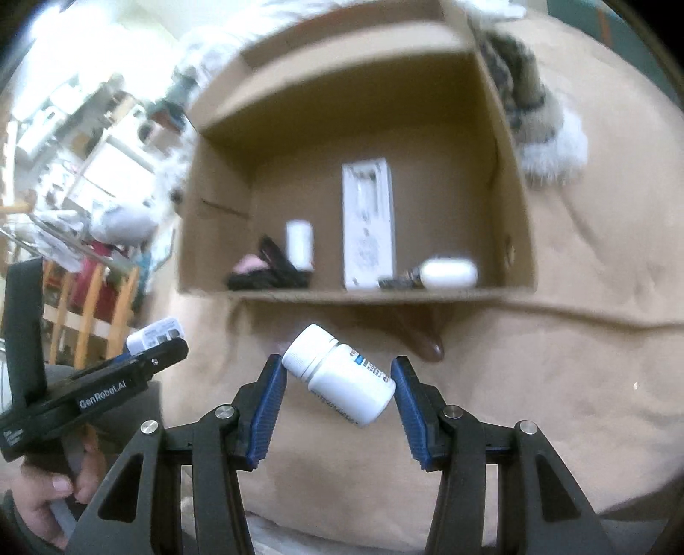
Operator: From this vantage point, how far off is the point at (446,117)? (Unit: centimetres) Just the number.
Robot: 20.2
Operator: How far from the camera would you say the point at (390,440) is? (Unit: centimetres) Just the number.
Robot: 18.6
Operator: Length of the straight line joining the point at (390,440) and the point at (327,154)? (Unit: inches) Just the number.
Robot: 11.5
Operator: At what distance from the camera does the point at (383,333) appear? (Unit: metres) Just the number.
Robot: 0.221
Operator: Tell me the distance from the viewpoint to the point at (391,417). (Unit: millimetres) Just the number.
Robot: 193
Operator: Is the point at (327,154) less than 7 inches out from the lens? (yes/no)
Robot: no
